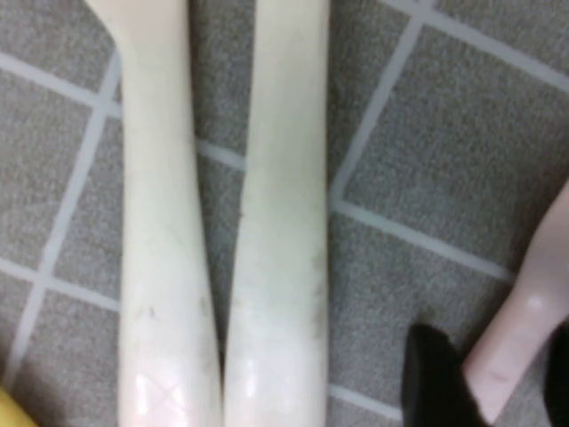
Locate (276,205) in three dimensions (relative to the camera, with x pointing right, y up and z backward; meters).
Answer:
(-0.001, 0.004, -0.101)

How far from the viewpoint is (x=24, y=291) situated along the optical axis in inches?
4.41

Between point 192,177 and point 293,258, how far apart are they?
0.025 m

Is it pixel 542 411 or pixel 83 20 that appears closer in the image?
pixel 83 20

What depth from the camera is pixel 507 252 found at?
11.2 cm

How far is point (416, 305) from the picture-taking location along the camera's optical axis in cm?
11.5

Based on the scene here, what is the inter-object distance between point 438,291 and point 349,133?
0.127 ft

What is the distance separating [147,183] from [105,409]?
53 millimetres

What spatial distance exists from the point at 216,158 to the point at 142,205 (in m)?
0.017

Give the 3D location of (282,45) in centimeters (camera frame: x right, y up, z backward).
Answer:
(0.0, 3.2, -9.5)

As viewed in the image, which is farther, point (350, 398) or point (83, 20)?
point (350, 398)

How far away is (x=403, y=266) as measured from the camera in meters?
0.113

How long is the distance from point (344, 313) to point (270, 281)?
0.020 m

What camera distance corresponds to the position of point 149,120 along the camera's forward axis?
99mm

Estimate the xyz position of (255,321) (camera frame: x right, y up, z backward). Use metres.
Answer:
(-0.005, -0.019, -0.107)

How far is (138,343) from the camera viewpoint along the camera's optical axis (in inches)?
4.24

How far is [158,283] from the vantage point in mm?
104

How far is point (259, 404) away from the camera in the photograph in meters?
0.111

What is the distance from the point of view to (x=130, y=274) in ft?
0.344
